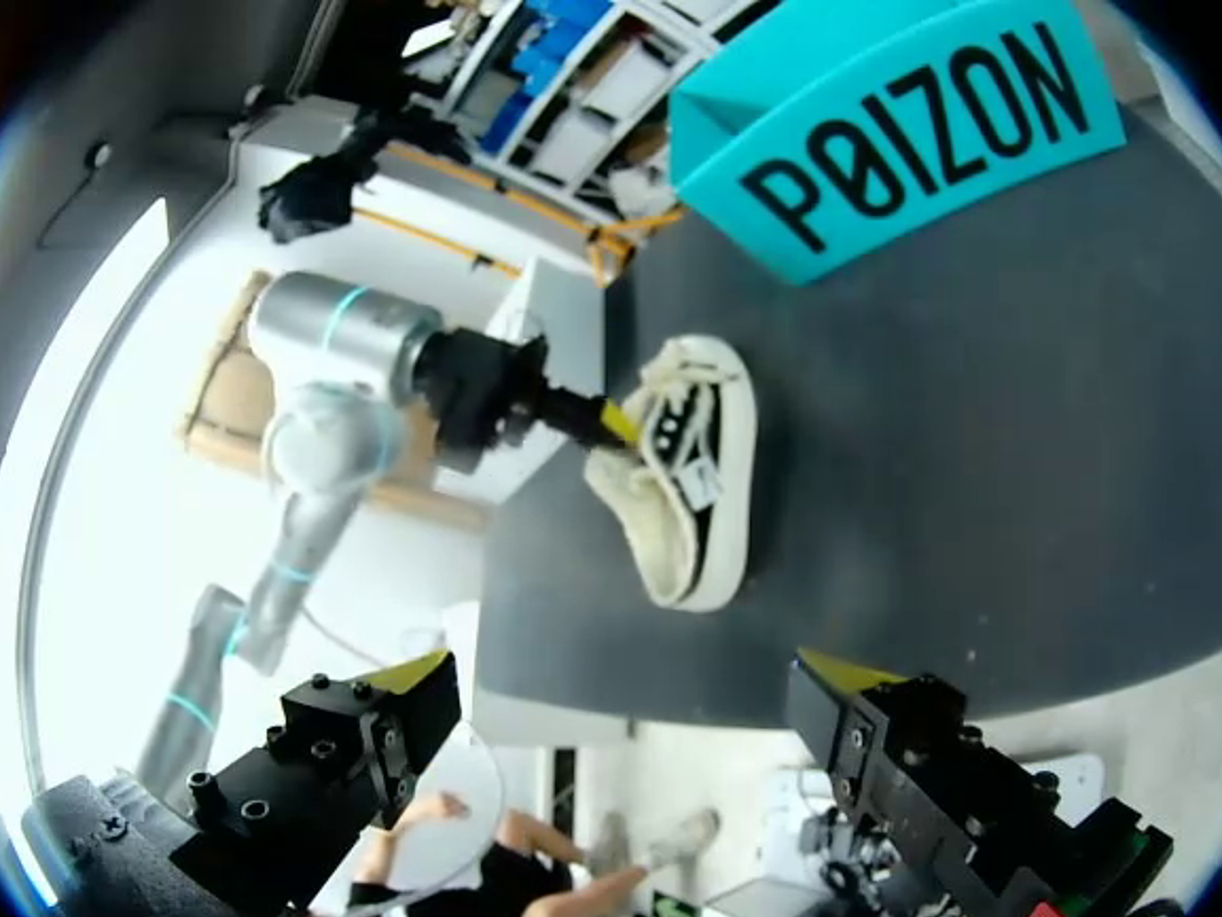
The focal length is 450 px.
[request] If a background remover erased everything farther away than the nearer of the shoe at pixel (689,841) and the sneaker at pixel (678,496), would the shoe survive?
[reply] no
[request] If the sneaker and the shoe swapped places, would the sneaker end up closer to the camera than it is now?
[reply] no
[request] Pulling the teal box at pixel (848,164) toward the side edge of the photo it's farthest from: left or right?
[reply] left
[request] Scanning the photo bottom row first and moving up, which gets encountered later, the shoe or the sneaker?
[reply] the sneaker
